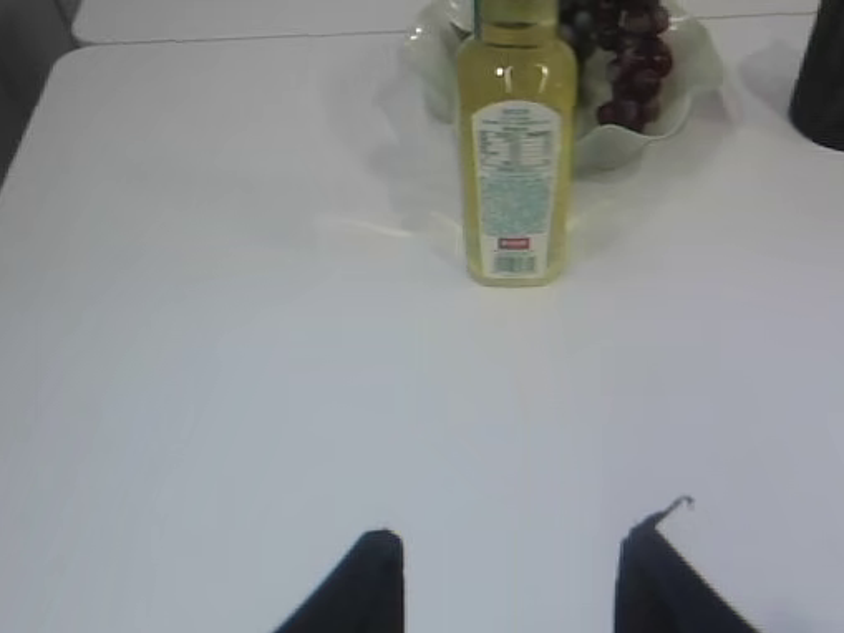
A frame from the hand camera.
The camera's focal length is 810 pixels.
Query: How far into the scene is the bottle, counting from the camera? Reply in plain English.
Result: The bottle sits about 419 mm away.
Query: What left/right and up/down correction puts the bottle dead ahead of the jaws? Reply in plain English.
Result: Go 5 mm to the right and 24 mm up.
